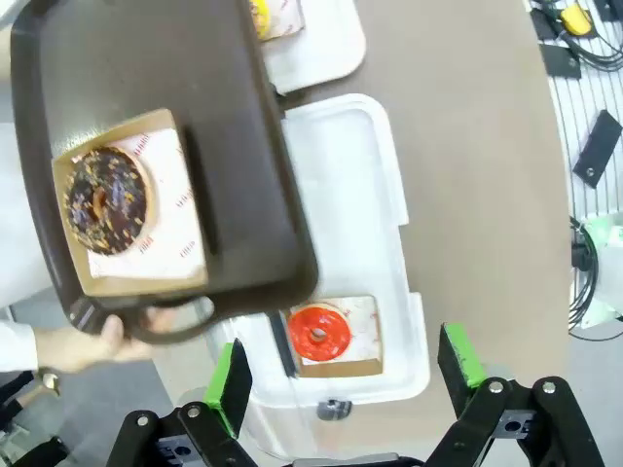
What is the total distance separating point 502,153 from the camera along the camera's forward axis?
44.8 centimetres

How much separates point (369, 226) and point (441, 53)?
271 mm

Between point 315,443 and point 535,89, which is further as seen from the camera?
point 315,443

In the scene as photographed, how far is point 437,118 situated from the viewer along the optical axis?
17.58 inches

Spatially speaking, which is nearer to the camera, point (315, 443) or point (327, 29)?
point (327, 29)

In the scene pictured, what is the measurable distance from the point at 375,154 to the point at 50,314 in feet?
6.121

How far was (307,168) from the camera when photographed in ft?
1.524

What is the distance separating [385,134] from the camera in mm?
439

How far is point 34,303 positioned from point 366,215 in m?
1.909

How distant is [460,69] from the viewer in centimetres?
42.8

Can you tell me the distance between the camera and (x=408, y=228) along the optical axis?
482 mm

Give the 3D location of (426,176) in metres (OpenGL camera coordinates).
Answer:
(0.168, 0.089, -0.465)

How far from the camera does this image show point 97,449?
169.8 centimetres

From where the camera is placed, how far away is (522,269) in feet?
1.575

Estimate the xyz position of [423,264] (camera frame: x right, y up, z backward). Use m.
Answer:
(0.171, -0.034, -0.492)

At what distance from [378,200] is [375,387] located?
11.90 inches

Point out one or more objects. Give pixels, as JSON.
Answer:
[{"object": "stiff card box", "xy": [136, 285]}]
